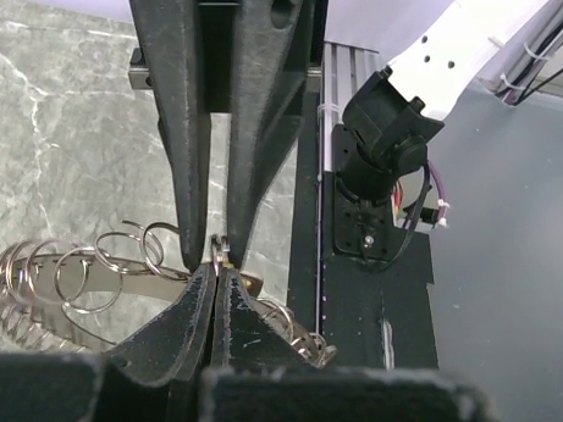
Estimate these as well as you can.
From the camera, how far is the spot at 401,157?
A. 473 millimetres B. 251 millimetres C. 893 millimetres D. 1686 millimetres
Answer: A
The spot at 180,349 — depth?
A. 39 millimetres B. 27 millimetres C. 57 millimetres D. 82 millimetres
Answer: D
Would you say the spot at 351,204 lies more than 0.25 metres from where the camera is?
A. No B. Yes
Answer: B
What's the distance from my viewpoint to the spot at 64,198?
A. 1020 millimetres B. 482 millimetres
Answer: B
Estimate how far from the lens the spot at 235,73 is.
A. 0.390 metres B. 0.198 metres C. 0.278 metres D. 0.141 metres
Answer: D
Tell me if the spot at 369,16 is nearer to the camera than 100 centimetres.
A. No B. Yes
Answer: B
